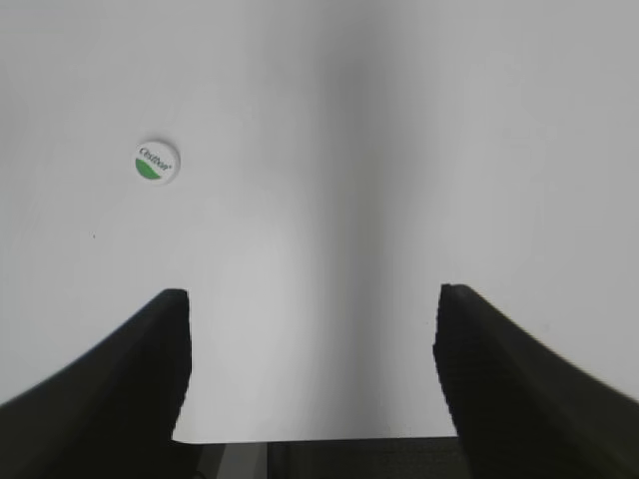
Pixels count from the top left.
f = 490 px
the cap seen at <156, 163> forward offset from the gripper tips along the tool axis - 0.238 metres.
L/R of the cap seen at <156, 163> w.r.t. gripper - Left.
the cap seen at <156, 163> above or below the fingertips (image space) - Above.
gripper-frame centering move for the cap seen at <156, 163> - Left: 0.110 metres and down: 0.034 metres.
